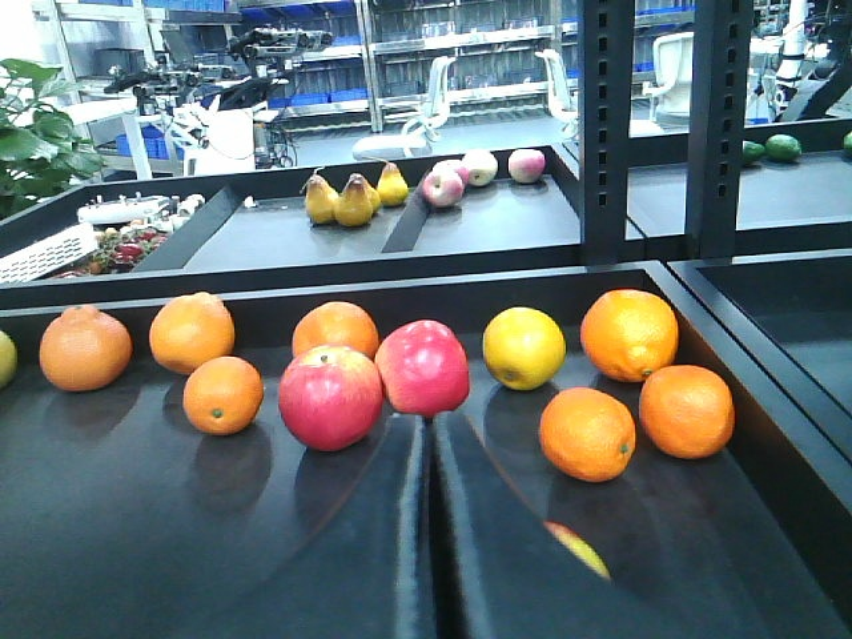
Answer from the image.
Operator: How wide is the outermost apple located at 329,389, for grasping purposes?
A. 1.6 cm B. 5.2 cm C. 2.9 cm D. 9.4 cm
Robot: D
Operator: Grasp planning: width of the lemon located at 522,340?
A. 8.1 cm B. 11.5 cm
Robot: A
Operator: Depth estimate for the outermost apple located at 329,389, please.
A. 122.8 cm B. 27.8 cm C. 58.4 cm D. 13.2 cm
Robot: C
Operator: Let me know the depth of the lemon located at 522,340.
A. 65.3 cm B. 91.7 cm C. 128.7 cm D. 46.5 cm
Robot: A
